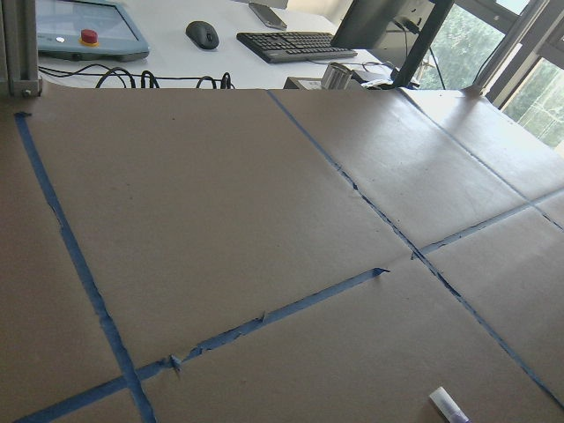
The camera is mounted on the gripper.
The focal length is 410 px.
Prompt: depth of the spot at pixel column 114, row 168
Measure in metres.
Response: 0.470 metres

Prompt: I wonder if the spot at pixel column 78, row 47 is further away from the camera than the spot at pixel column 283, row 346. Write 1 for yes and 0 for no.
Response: 1

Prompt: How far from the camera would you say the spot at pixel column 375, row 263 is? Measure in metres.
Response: 0.514 metres

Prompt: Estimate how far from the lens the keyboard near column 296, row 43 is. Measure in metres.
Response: 1.226 metres

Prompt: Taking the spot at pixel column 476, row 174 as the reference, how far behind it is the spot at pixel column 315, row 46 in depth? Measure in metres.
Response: 0.454 metres

